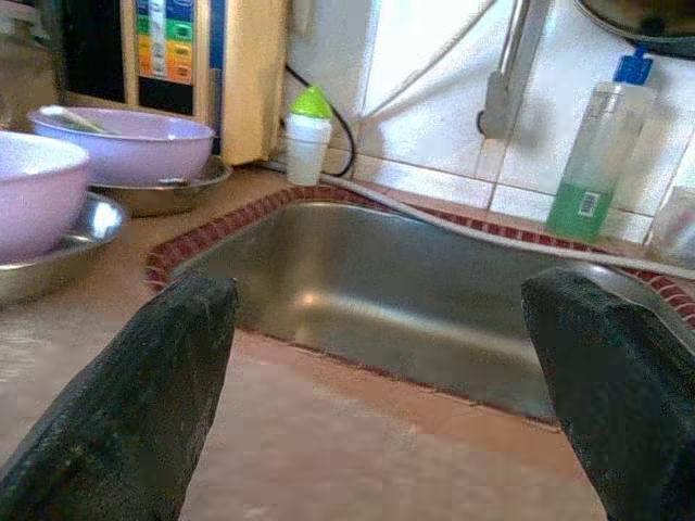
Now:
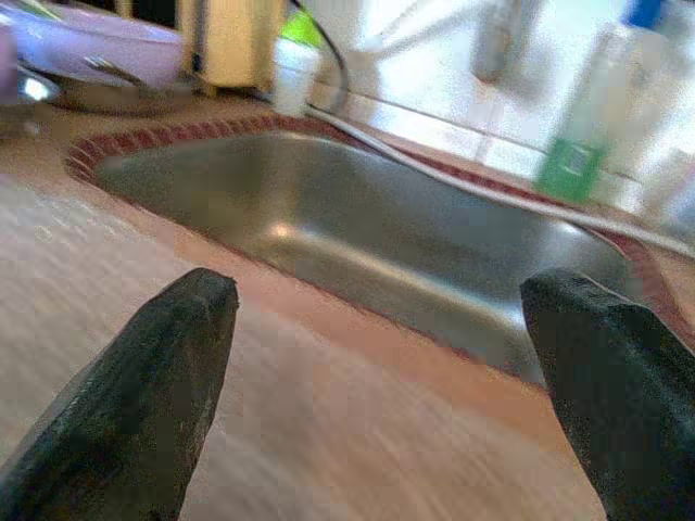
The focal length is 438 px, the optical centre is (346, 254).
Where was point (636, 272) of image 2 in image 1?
[673, 308]
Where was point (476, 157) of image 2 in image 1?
[488, 206]
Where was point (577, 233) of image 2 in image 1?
[603, 272]
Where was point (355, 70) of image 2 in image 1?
[359, 133]
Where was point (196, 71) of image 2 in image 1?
[215, 154]
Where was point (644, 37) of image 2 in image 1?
[635, 91]
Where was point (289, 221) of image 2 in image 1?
[315, 288]
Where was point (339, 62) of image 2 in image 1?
[343, 127]
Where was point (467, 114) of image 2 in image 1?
[473, 166]
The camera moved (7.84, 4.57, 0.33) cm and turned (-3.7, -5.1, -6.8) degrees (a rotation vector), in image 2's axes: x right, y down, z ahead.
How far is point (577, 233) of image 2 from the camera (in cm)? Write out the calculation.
Same point in image 1: (603, 272)
Lens distortion: small
Corrected for the turn = (603, 272) rotated by (3.7, 5.1, 6.8) degrees = (655, 278)
Parallax in x = 655 - 577 = 78 px
Pixels from centre = 655 - 346 = 309 px
Depth = (focal length * move right - pixels from centre * move ahead) / parallax = (438 * 7.84 - 309 * 0.33) / 78 = (3433.92 - 101.97) / 78 = 3331.95 / 78 = 42.7 cm
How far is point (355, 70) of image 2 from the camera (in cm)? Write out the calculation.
Same point in image 1: (359, 133)
Lens distortion: small
Corrected for the turn = (359, 133) rotated by (3.7, 5.1, 6.8) degrees = (415, 106)
Parallax in x = 415 - 355 = 60 px
Pixels from centre = 415 - 346 = 69 px
Depth = (focal length * move right - pixels from centre * move ahead) / parallax = (438 * 7.84 - 69 * 0.33) / 60 = (3433.92 - 22.77) / 60 = 3411.15 / 60 = 56.9 cm
